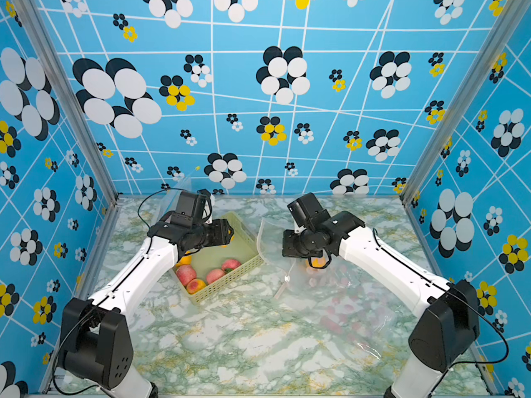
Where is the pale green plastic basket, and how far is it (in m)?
(242, 246), 1.090 m
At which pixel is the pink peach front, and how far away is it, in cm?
(216, 274), 93.7 cm
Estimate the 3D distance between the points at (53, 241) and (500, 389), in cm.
129.9
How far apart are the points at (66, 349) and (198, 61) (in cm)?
78.8
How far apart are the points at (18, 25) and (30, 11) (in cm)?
4.5
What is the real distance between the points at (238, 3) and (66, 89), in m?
0.55
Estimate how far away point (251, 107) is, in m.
0.99
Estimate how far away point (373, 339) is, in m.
0.87
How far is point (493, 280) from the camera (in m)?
0.84
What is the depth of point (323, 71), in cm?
89.9
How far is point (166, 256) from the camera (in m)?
0.57
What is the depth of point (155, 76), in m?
0.91
